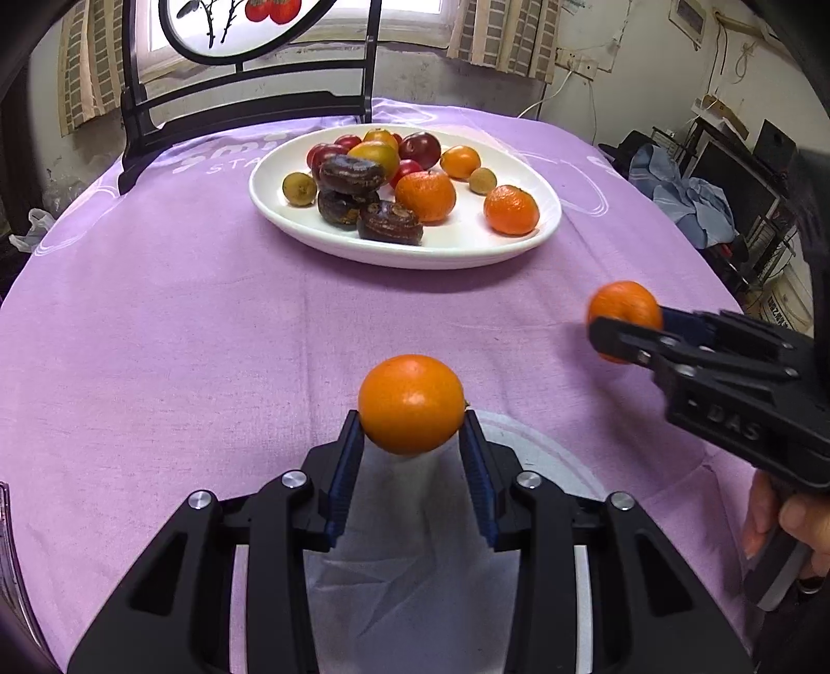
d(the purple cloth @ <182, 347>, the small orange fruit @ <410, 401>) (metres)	0.136
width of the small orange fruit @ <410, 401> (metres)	0.037
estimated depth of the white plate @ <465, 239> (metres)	0.217
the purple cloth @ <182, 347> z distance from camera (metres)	0.146
